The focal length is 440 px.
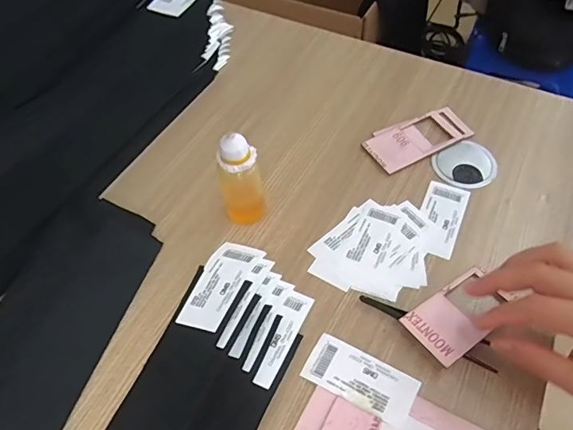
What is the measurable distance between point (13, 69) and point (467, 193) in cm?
43.4

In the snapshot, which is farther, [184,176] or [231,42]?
[231,42]

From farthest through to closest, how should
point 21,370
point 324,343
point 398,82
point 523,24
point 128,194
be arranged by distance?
1. point 523,24
2. point 398,82
3. point 128,194
4. point 21,370
5. point 324,343

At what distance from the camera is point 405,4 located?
1251mm

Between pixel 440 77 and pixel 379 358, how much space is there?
35.8 centimetres

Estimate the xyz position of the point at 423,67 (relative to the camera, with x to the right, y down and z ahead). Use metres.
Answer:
(0.167, -0.177, 0.546)

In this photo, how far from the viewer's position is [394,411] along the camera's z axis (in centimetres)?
30.7

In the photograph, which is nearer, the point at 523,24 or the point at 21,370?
the point at 21,370

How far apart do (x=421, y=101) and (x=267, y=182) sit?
0.206 m

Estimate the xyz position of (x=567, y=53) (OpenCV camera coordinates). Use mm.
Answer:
(613, -348, 963)

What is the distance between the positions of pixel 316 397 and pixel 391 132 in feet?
0.947

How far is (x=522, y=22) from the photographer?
0.960m

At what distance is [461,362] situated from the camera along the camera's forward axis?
326mm

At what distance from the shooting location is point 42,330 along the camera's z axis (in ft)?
1.299

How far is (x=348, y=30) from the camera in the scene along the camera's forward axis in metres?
1.064

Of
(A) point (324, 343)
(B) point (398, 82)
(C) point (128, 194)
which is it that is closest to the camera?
(A) point (324, 343)

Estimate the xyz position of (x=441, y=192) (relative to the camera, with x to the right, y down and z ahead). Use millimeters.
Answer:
(153, -21, 430)

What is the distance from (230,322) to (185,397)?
0.202ft

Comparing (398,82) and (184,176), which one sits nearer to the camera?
(184,176)

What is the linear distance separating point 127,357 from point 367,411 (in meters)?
0.190

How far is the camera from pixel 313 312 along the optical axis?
0.360m

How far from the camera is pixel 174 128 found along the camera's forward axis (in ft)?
1.676

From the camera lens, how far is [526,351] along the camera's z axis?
11.24 inches
